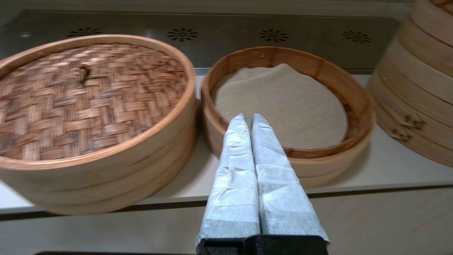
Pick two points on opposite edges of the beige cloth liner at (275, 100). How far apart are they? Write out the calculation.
Real span ≈ 22.8 cm
Edges: (225, 77), (345, 134)
Span in the image = √((345 - 225)² + (134 - 77)²) = 133 px
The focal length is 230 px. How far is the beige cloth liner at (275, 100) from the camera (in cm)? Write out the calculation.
Distance = focal length × real span / span in the image = 230 × 22.8 / 133 = 39.4 cm
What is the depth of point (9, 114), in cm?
25.6
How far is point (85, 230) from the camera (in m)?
0.352
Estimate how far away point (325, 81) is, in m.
0.432
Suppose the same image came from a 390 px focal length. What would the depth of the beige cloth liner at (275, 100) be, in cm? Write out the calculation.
Distance = focal length × real span / span in the image = 390 × 22.8 / 133 = 66.9 cm
